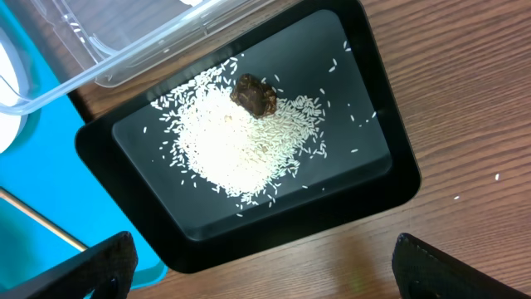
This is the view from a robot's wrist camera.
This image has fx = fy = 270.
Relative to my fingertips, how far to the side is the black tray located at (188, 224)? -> 9.0 cm left
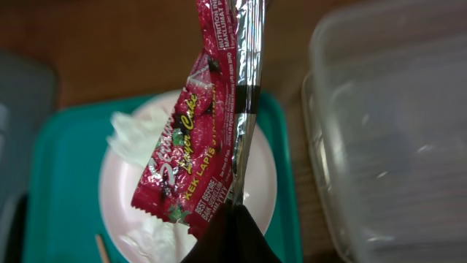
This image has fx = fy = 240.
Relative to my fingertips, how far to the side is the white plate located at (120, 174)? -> 12.5 cm left
